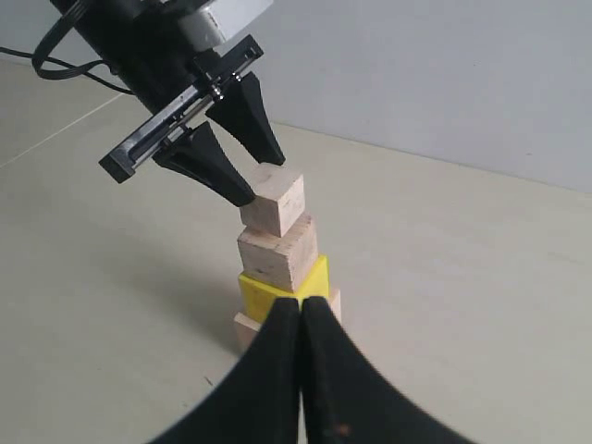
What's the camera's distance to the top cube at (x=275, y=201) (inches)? 13.5 in
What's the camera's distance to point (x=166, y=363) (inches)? 19.9 in
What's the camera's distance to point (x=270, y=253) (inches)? 14.6 in
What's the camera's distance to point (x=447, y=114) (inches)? 26.6 in
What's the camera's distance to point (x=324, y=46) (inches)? 27.5 in
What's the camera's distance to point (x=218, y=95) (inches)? 12.8 in
